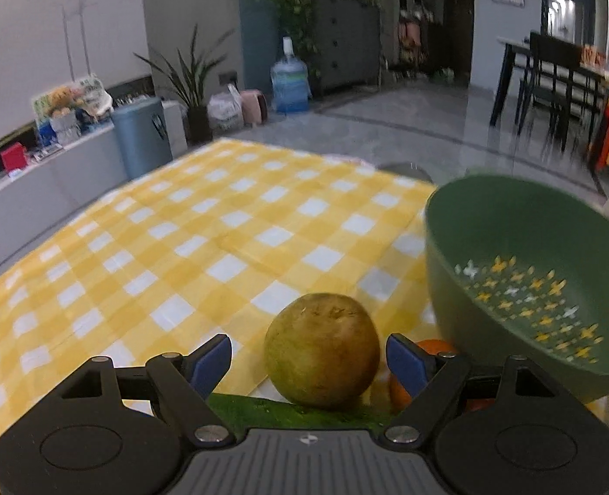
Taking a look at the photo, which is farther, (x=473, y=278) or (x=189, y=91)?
(x=189, y=91)

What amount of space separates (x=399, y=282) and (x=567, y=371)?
0.515 ft

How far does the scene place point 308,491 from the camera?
4.6 cm

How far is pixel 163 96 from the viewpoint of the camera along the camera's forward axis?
5.622 feet

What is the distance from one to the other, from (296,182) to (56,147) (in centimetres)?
146.5

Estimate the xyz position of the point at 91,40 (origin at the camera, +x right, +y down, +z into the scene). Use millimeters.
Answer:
(-1122, -1110, 1178)

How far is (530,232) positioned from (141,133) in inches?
56.88

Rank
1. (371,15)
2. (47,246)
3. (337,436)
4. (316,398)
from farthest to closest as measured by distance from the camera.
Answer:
(371,15) → (47,246) → (316,398) → (337,436)

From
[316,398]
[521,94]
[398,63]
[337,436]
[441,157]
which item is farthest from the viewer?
[398,63]

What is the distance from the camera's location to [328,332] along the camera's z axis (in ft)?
0.468

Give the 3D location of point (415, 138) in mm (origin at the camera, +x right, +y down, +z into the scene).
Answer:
(650, -650, 1772)

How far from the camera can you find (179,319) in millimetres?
229

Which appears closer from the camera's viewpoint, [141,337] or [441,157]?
[141,337]

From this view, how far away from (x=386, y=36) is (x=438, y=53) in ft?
4.865

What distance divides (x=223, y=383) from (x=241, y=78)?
2.420 m

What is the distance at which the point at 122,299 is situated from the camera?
0.246 meters

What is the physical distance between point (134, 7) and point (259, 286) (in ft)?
6.440

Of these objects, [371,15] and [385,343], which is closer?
[385,343]

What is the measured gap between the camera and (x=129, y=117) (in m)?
1.182

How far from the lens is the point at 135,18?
1.320 meters

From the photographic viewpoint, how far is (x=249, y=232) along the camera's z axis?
0.313 metres

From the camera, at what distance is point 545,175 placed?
55.70 inches

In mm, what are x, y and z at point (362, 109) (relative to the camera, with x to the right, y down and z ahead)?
(438, -1067, 2331)
